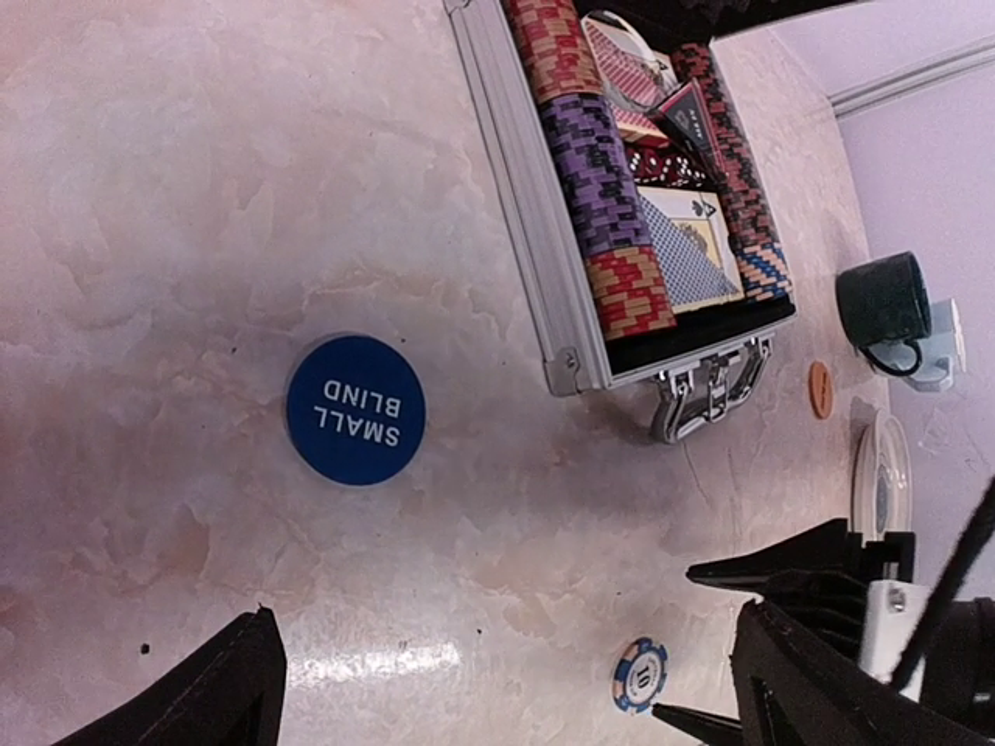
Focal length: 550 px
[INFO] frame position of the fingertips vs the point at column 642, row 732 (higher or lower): Higher
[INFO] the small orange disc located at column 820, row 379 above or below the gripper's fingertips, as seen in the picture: Above
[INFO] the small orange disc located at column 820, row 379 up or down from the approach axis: Down
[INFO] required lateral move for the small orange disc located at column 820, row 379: Right
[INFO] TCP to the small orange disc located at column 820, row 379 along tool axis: 30 cm
